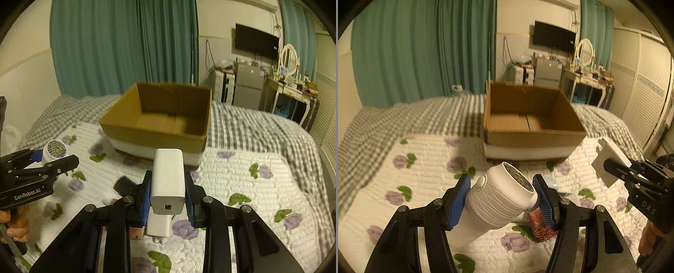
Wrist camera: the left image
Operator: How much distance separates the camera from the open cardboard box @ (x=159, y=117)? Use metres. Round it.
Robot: Depth: 0.40 m.
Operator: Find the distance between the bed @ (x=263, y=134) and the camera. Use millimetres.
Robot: About 322 mm from the camera.
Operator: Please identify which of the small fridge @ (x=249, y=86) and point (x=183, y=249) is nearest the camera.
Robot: Pretty sure it's point (x=183, y=249).
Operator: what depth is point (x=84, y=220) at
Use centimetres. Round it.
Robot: Approximately 5 cm.
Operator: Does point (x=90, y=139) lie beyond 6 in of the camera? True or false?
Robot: True.
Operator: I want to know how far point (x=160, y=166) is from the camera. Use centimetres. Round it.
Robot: 11 cm, roughly.
